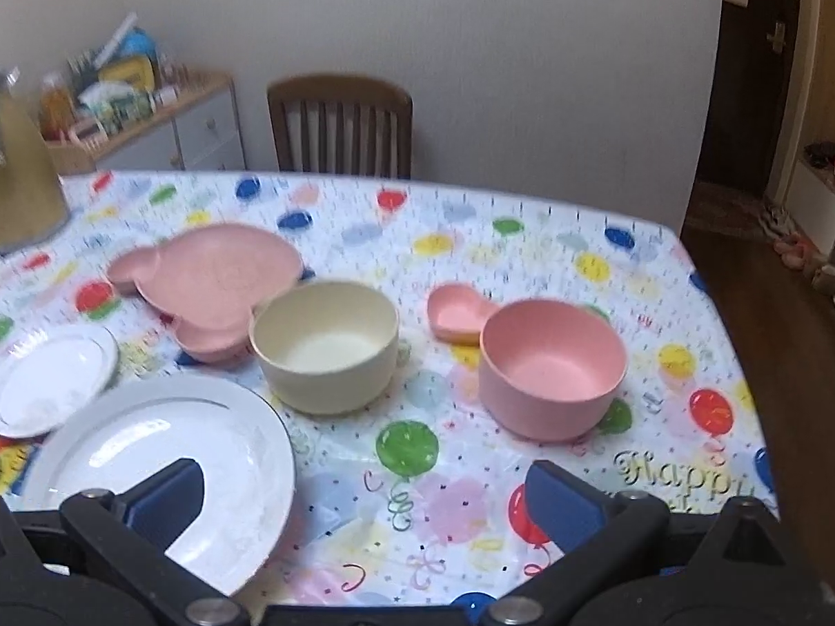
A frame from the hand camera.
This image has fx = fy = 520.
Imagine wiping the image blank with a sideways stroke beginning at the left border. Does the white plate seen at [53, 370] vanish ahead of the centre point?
yes
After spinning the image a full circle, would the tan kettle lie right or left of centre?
left
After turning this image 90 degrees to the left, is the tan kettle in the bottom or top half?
bottom
